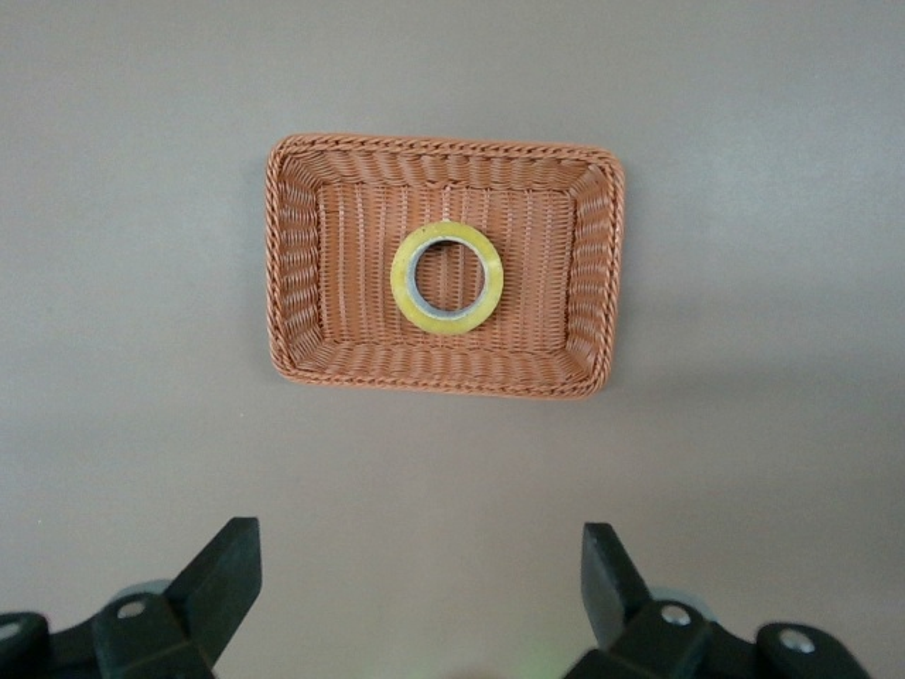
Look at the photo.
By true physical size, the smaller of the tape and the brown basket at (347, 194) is the tape.
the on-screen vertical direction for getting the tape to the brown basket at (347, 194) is up
